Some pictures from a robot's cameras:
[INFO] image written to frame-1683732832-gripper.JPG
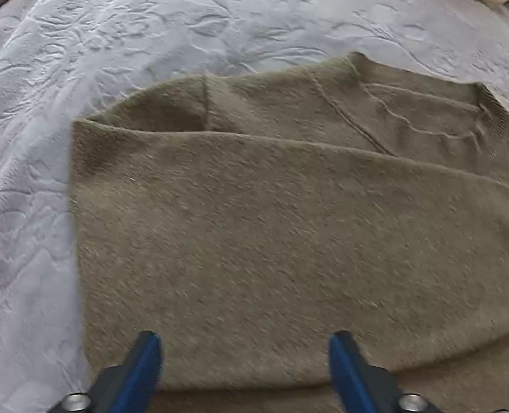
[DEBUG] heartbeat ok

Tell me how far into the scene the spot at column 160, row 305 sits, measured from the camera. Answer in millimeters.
149 mm

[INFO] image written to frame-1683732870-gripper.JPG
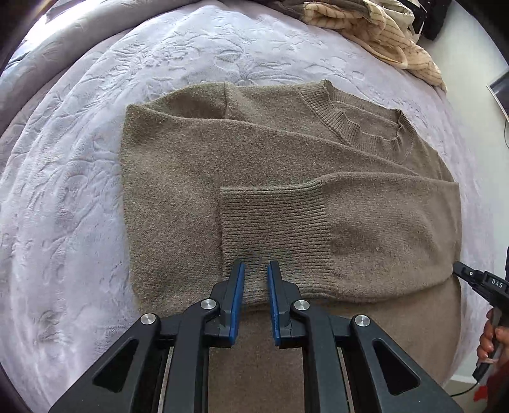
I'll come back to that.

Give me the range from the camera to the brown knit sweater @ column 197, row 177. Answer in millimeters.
124 mm

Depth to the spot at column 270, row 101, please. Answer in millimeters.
156 mm

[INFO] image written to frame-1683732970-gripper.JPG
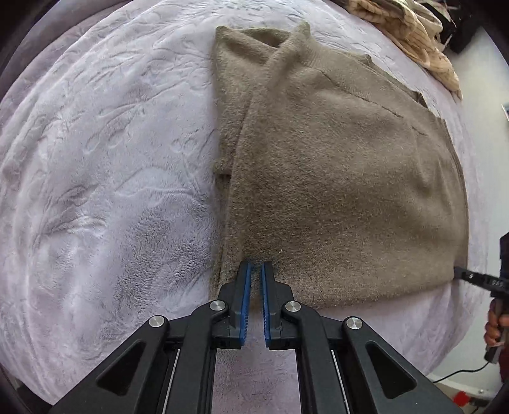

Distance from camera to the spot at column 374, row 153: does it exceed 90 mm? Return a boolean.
true

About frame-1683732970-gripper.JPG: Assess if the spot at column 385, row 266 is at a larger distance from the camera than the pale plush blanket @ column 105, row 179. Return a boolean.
true

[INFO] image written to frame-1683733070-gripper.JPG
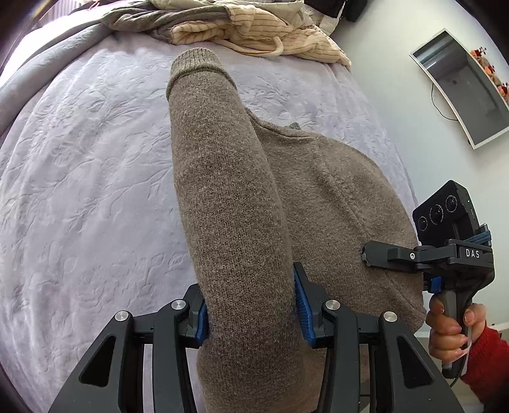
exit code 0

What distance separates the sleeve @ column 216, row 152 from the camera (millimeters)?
94 mm

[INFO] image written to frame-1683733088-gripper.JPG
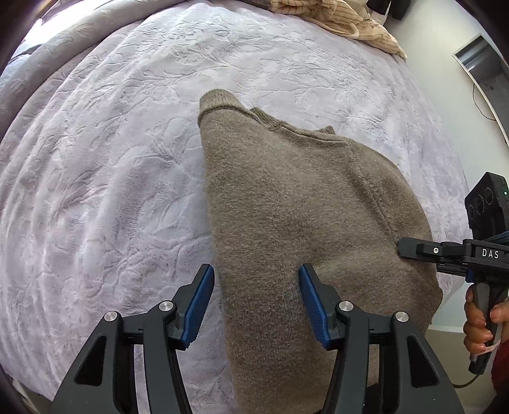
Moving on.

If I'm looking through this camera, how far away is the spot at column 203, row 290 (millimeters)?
92 mm

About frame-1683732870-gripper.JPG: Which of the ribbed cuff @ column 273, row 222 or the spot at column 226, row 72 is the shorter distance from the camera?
the ribbed cuff @ column 273, row 222

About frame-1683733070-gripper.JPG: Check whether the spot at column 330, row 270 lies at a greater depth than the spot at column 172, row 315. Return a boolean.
true

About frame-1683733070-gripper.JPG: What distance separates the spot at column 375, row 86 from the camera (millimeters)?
789 mm

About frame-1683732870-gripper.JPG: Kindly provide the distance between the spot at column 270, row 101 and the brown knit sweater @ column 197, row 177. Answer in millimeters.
99 mm

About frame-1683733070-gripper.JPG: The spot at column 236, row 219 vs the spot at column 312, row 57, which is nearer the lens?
the spot at column 236, row 219

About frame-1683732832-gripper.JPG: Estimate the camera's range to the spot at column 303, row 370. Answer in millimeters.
144 mm

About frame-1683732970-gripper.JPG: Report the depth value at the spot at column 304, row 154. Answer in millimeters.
129 mm

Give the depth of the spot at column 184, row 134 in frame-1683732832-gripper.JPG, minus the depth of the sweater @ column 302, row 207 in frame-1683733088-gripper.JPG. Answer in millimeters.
51 mm

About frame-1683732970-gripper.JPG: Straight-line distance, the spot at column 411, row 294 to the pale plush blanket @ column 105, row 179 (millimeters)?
306 mm

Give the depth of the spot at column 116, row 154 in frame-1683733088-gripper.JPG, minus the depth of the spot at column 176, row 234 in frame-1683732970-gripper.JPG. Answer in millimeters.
40 mm

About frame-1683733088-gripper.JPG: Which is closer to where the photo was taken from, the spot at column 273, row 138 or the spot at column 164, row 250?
the spot at column 164, row 250

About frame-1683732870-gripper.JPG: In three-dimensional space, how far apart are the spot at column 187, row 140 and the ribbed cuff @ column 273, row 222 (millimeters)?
84 mm

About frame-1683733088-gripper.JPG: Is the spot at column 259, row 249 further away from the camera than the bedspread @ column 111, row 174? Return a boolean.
false

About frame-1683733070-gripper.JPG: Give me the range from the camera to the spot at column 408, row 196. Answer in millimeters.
451 mm

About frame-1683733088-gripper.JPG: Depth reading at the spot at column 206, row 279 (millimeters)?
99 mm

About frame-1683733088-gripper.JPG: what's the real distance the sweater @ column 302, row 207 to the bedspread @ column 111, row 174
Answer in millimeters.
169 mm

